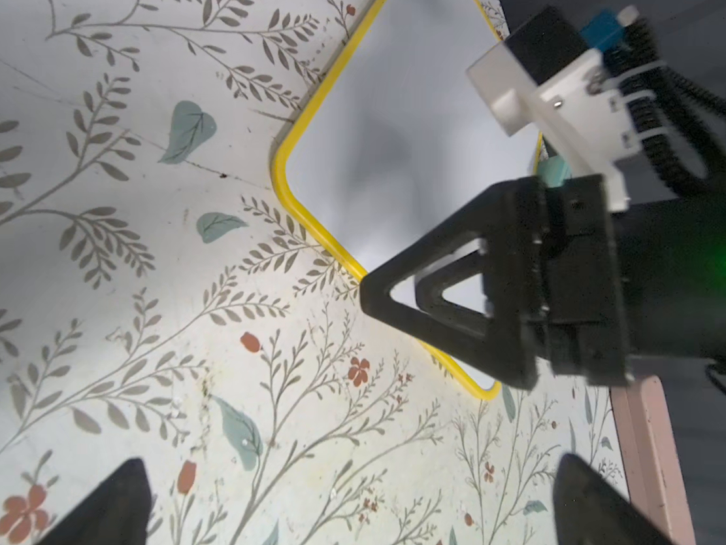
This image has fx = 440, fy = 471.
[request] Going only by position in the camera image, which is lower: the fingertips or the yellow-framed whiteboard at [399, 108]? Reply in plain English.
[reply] The fingertips are lower in the camera image.
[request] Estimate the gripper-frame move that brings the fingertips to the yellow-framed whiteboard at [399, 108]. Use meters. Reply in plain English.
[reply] In the end effector's own frame, reaching the yellow-framed whiteboard at [399, 108] takes a move of 0.034 m to the right, 0.023 m up and 0.231 m forward.
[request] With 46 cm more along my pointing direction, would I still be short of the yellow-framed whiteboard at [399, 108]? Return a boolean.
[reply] false
